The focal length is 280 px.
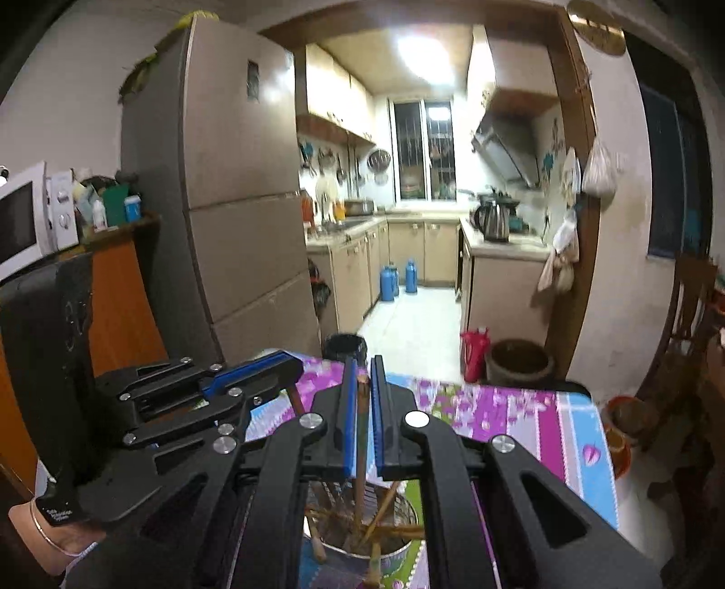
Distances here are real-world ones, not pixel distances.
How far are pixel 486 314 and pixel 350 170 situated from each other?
2.46m

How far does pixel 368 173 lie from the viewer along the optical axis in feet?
10.18

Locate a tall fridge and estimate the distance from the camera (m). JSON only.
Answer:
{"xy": [235, 204], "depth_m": 0.786}

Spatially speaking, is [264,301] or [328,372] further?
[264,301]

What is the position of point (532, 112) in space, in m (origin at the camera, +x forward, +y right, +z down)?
(1.239, 1.088, -1.212)

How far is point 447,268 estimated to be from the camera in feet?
9.42

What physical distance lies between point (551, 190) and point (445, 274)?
5.379 ft

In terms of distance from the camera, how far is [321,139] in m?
2.39

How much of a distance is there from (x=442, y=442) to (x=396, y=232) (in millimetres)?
2955

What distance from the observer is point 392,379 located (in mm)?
551

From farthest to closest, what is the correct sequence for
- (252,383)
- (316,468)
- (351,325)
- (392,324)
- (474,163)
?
(474,163) > (392,324) > (351,325) > (252,383) > (316,468)

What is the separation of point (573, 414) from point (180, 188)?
1.09 meters

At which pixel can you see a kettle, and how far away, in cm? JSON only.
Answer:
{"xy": [494, 222], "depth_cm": 139.7}

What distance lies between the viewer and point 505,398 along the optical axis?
45.5 cm

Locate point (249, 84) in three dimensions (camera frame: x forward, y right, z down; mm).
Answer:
(693, -403, -759)

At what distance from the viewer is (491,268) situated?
1353 millimetres

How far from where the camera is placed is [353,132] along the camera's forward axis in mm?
2213

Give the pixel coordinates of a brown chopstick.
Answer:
(360, 452)

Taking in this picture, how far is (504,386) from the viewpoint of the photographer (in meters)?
1.18

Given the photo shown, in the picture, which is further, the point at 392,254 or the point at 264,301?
the point at 392,254
